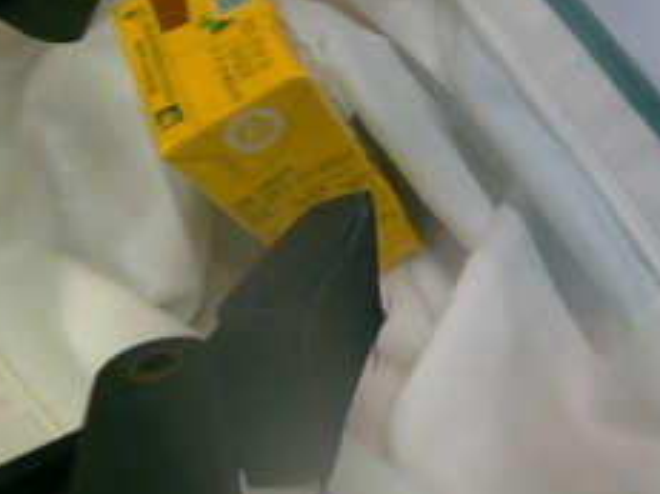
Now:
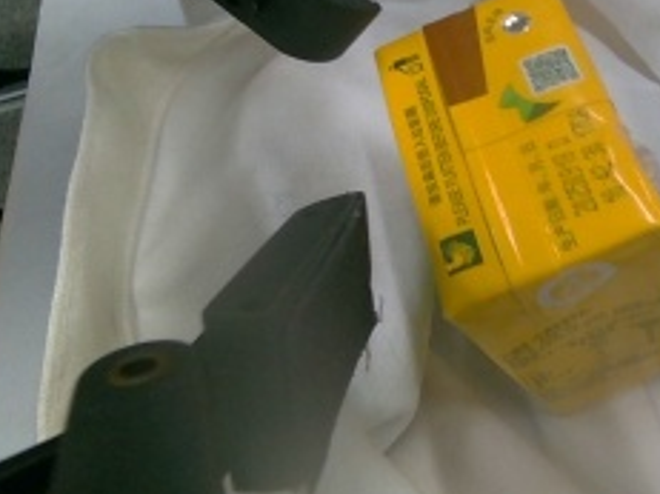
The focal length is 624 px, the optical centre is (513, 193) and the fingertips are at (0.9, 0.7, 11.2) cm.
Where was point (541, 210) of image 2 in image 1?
[220, 82]
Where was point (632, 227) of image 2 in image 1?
[279, 79]
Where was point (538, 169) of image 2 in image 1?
[219, 59]
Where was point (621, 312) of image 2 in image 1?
[323, 171]
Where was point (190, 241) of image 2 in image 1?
out of view
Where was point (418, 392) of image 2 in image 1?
[201, 278]
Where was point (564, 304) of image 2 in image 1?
[257, 150]
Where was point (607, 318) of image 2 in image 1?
[314, 177]
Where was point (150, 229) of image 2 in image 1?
out of view
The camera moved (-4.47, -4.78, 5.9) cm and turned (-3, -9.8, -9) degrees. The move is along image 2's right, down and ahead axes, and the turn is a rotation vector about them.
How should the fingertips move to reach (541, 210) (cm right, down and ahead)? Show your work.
In image 1: (220, 82)
Lens distortion: small
Without the rotation = (220, 82) rotated by (3, 9.8, 9) degrees = (361, 21)
Shift in y = 21 - 210 = -189 px
Pixels from centre = 21 - 193 = -172 px
Depth = (focal length * move down - pixels from centre * move ahead) / shift = (624 * (-4.78) - (-172) * 5.9) / (-189) = (-2982.72 - (-1014.8)) / (-189) = -1967.92 / (-189) = 10.4 cm
Right of the camera = (x - centre x) * depth / focal length = (541 - 513) * 10.4 / 624 = 0.5 cm
Down from the camera = (y - centre y) * depth / focal length = (210 - 193) * 10.4 / 624 = 0.3 cm
Offset = (right, down, depth) - fingertips = (0.5, 0.3, 10.4) - (0.9, 0.7, 11.2) = (-0.4, -0.4, -0.8) cm
Between the fingers? yes
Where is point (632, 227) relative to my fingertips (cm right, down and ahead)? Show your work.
In image 1: (279, 79)
Lens distortion: small
Without the rotation = (279, 79) rotated by (3, 9.8, 9) degrees = (414, 25)
Shift in x = 414 - 632 = -218 px
Pixels from centre = 414 - 513 = -99 px
Depth = (focal length * move right - pixels from centre * move ahead) / shift = (624 * (-4.47) - (-99) * 5.9) / (-218) = (-2789.28 - (-584.1)) / (-218) = -2205.18 / (-218) = 10.1 cm
Right of the camera = (x - centre x) * depth / focal length = (632 - 513) * 10.1 / 624 = 1.9 cm
Down from the camera = (y - centre y) * depth / focal length = (227 - 193) * 10.1 / 624 = 0.6 cm
Offset = (right, down, depth) - fingertips = (1.9, 0.6, 10.1) - (0.9, 0.7, 11.2) = (1.0, -0.1, -1.1) cm
Between the fingers? yes
